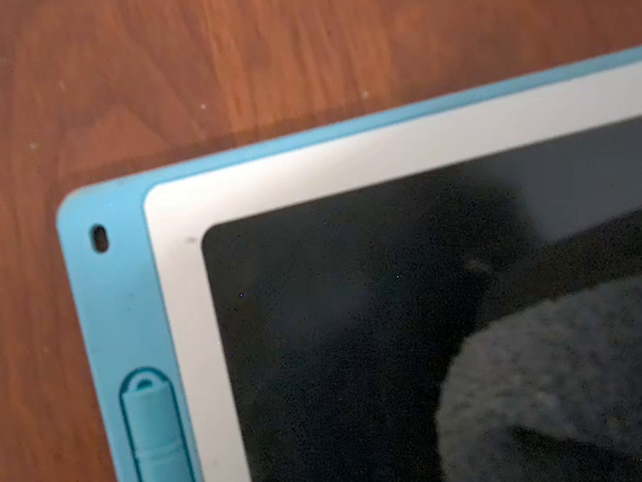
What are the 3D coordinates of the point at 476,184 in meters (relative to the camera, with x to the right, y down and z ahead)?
(0.027, -0.009, 0.104)

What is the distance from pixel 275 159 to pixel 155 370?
4.2cm

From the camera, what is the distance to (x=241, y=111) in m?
0.094

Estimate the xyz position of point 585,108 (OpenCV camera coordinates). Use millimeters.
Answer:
(46, -22, 108)

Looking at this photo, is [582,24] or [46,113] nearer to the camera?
[46,113]

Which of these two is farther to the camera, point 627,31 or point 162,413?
point 627,31

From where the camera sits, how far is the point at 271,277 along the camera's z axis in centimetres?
9.4

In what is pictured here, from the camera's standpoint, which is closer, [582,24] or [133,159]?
[133,159]

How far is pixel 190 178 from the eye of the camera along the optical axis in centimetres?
9.0

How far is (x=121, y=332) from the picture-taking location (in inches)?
3.41

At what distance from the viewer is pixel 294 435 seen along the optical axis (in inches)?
3.73

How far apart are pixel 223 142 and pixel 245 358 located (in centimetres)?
3.8

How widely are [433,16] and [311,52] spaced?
0.023m

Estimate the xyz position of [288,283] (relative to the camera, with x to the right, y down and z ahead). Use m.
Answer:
(-0.007, 0.008, 0.094)

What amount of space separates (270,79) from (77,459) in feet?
0.249

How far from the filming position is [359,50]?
3.93 inches

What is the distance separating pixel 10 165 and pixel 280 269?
0.173 ft

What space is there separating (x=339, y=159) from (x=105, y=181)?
0.140 feet

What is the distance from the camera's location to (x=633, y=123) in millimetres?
111

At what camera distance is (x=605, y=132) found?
0.360ft

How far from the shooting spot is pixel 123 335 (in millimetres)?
87
